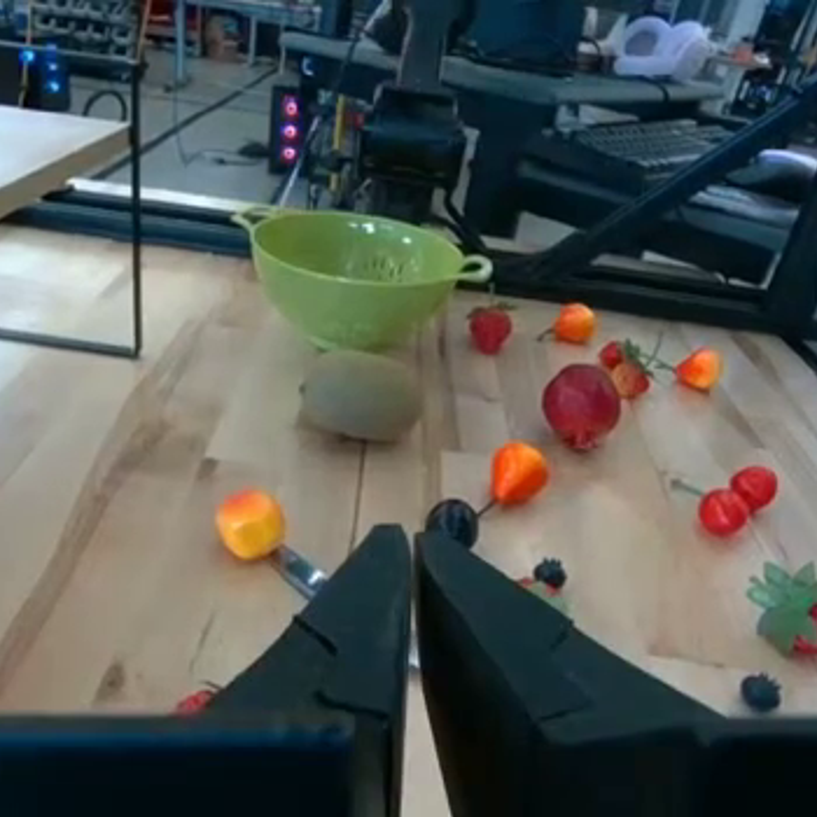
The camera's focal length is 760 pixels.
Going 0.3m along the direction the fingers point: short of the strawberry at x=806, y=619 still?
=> no
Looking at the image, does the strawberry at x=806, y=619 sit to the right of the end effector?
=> yes
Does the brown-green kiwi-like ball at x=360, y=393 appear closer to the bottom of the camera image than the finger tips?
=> no
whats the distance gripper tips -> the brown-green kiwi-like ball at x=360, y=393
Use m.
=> 0.319m
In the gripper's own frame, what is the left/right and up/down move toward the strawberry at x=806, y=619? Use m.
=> right 0.191m and down 0.135m
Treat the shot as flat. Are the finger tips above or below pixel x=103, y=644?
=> above
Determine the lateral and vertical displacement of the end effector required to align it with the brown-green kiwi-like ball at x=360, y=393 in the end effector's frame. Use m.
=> left 0.001m and down 0.072m
